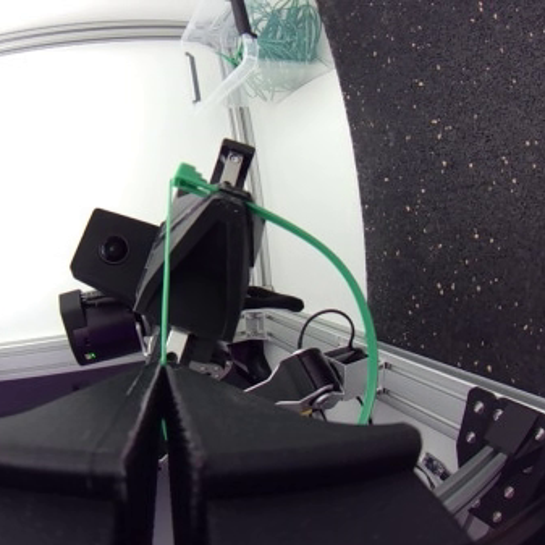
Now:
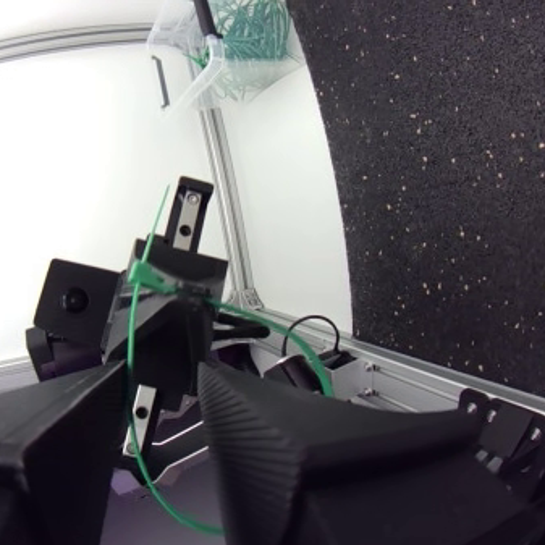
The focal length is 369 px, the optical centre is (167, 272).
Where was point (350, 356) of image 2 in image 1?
[362, 353]
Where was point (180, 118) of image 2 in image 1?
[210, 114]
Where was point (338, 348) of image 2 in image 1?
[352, 345]
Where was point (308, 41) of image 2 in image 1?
[337, 46]
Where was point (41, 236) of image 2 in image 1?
[67, 221]
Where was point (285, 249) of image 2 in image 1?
[305, 248]
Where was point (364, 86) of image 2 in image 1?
[389, 92]
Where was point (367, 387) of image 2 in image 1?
[378, 384]
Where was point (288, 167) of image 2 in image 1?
[313, 167]
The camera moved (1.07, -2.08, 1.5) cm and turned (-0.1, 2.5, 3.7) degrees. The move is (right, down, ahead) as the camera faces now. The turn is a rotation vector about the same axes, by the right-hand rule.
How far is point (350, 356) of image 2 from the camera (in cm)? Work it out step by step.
In image 1: (362, 353)
Lens distortion: too large to triangulate
Depth by eye ≈ 47.7 cm
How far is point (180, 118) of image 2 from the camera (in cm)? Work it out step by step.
In image 1: (210, 114)
Lens distortion: too large to triangulate
Depth by eye ≈ 81.0 cm
